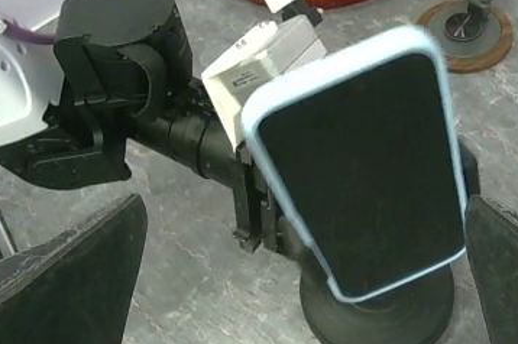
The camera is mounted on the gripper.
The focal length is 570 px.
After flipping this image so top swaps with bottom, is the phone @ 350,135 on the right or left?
right

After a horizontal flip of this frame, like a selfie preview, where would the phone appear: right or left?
left

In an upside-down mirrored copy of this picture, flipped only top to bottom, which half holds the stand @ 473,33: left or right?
right

